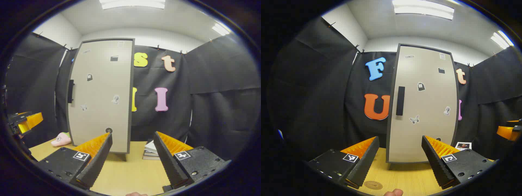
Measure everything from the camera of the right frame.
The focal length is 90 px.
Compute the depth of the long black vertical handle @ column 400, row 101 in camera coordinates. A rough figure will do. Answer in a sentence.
The distance between the lens and the long black vertical handle @ column 400, row 101 is 40 centimetres.

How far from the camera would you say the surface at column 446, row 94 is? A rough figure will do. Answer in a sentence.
The z-distance from the camera to the surface at column 446, row 94 is 39 centimetres.

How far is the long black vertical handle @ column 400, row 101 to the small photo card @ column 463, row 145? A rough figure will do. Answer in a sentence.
In the real scene, the long black vertical handle @ column 400, row 101 and the small photo card @ column 463, row 145 are separated by 75 centimetres, point to point.

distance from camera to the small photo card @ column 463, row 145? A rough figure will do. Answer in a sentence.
From the viewpoint of this photo, the small photo card @ column 463, row 145 is 46 centimetres away.

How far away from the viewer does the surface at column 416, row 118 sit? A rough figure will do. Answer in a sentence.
The z-distance from the camera to the surface at column 416, row 118 is 39 centimetres.

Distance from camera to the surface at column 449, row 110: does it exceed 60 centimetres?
No

